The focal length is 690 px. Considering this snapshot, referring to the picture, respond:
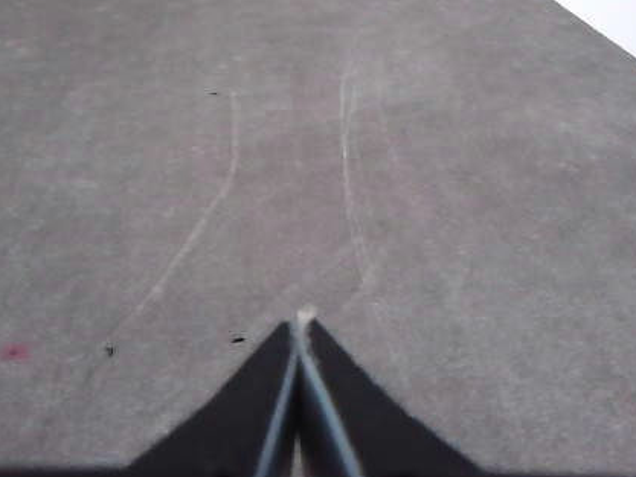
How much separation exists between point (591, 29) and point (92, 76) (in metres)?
0.484

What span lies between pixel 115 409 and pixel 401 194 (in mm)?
208

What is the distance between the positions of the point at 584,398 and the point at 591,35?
0.484 metres

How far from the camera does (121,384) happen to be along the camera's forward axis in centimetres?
26.9

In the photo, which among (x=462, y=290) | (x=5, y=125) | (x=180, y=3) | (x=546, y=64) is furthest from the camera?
(x=180, y=3)

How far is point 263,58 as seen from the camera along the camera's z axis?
0.545 metres

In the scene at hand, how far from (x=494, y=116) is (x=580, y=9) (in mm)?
375

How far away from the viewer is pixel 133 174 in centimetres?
39.0

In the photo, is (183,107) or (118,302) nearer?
(118,302)

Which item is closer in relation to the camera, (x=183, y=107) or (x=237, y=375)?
(x=237, y=375)

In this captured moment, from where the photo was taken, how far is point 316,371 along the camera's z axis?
10.6 centimetres

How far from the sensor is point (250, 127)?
44.8 centimetres

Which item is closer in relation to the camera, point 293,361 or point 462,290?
point 293,361

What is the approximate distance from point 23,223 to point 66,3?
0.344 meters

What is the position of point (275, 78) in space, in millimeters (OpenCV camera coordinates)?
(-32, -122, 516)

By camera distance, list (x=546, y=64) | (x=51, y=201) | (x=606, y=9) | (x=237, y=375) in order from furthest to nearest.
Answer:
(x=606, y=9), (x=546, y=64), (x=51, y=201), (x=237, y=375)

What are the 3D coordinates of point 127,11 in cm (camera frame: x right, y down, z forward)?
(-17.1, -20.5, 60.7)

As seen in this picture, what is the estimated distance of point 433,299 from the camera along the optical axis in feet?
1.073

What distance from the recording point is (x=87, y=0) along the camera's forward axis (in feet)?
2.037

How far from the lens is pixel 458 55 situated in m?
0.588

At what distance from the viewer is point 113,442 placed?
0.815 feet

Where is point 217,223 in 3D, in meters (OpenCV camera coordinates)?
(-0.053, -0.008, 0.360)

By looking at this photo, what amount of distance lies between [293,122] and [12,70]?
20.8 centimetres
